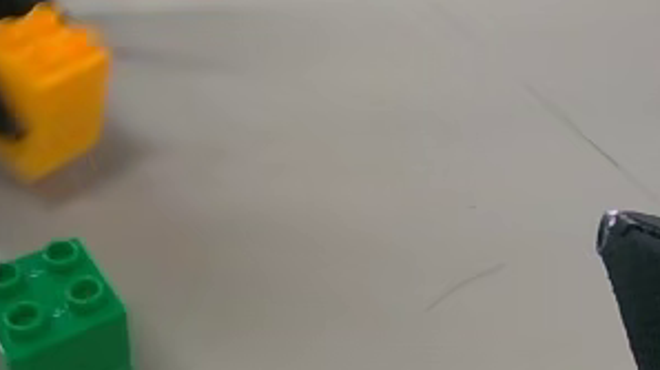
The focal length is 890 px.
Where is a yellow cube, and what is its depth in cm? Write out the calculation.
Location: (47, 65)
Edge pixels: (33, 8), (60, 168)
Span in the image = √((60 − 33)² + (168 − 8)²) = 162 px
True span ≈ 5.5 cm
Distance = focal length × true span / span in the image = 890 × 5.5 / 162 = 30.2 cm
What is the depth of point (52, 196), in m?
0.307
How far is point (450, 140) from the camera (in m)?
0.339
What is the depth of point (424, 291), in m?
0.275
